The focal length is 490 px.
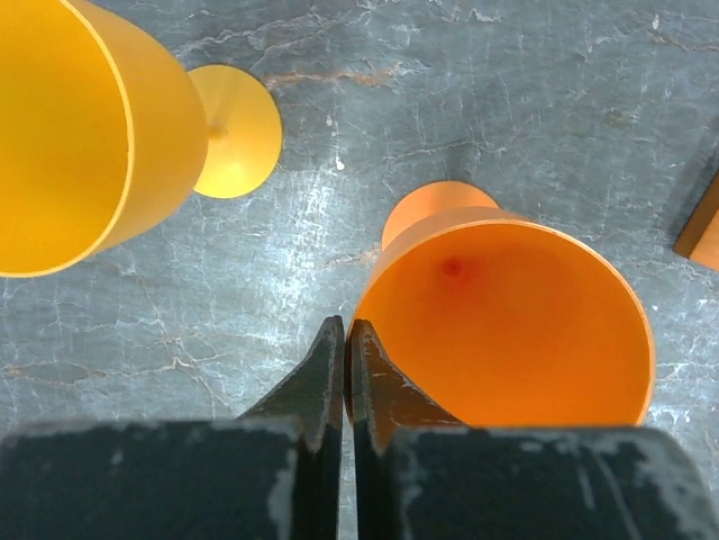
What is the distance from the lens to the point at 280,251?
0.976 feet

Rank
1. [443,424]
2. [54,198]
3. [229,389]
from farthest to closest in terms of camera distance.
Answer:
[229,389] → [54,198] → [443,424]

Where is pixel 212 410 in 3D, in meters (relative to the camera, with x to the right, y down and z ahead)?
(-0.100, 0.096, 0.331)

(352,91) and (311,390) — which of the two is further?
(352,91)

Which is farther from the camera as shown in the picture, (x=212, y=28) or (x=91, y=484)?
(x=212, y=28)

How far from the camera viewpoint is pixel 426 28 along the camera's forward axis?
0.258 metres

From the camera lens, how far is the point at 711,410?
295mm

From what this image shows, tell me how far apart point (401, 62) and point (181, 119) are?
154 mm

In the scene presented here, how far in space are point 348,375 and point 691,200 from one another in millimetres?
249

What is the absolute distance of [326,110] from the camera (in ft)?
0.898

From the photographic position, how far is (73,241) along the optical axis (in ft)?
0.528

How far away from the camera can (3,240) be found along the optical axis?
14.9 centimetres

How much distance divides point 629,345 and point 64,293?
329 mm

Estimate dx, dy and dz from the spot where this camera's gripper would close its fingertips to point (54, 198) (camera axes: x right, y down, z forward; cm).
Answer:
(-11.1, -4.5, 2.9)

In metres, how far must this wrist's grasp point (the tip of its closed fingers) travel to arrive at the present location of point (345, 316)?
0.156

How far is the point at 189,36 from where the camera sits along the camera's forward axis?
0.271 meters

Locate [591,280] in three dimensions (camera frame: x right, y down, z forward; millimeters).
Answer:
(68, 3, 142)

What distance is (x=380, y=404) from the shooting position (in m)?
0.084

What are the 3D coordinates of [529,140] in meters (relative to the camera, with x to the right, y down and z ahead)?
(0.094, -0.071, 0.267)

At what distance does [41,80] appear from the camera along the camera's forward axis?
17.3 cm

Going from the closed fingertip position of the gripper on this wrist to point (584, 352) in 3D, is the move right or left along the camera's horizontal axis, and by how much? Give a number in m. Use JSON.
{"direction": "right", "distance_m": 0.073}

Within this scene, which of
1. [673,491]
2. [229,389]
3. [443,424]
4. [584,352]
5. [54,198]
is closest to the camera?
[673,491]

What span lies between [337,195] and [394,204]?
1.34 inches

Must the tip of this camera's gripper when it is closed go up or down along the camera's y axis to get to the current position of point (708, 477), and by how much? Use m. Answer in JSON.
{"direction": "down", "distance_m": 0.113}

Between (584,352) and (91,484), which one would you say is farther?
(584,352)

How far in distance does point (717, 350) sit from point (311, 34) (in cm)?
29.7

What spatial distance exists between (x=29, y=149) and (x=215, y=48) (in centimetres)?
13.1
